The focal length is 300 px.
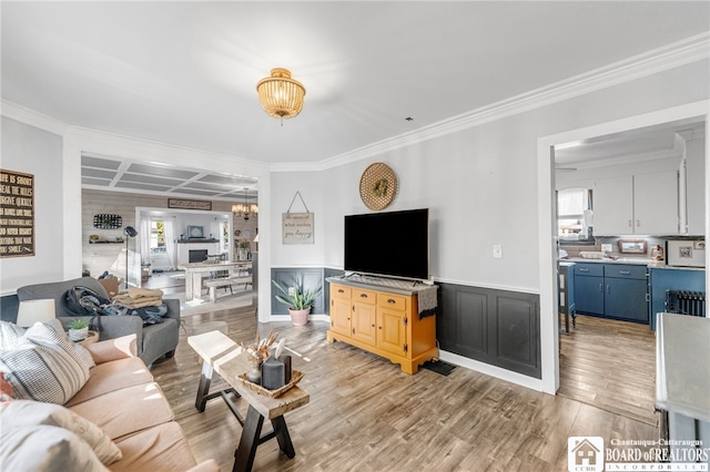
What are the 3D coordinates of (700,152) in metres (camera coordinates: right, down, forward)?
(3.96, -0.96, 3.45)

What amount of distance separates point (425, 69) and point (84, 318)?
3.69 m

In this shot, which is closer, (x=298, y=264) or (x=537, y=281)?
(x=537, y=281)

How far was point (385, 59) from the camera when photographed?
2.12 metres

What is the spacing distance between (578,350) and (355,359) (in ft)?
8.64

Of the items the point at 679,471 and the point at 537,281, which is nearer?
the point at 679,471

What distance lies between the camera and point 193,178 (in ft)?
19.7

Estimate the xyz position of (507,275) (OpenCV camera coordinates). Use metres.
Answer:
(1.46, 0.38, 2.88)

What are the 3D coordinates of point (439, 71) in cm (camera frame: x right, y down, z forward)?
(65, -126, 230)

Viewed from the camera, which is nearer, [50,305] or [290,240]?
[50,305]

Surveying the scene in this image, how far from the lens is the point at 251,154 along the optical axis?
4.46 m

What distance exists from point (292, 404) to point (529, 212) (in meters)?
2.50

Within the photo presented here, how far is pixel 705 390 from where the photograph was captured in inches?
35.4

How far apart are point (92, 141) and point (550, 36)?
4.51 m

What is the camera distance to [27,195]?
2.89 meters

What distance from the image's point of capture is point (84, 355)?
2035 millimetres

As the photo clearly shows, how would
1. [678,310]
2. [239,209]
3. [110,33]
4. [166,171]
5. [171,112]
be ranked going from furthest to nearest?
[239,209] → [166,171] → [678,310] → [171,112] → [110,33]

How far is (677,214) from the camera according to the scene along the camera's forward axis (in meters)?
4.36

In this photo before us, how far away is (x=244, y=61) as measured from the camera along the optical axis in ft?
6.89

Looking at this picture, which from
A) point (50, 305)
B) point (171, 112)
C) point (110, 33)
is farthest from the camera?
point (171, 112)

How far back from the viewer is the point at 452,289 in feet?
10.8

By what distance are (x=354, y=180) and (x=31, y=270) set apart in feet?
12.1

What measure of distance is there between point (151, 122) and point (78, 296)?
6.20 ft
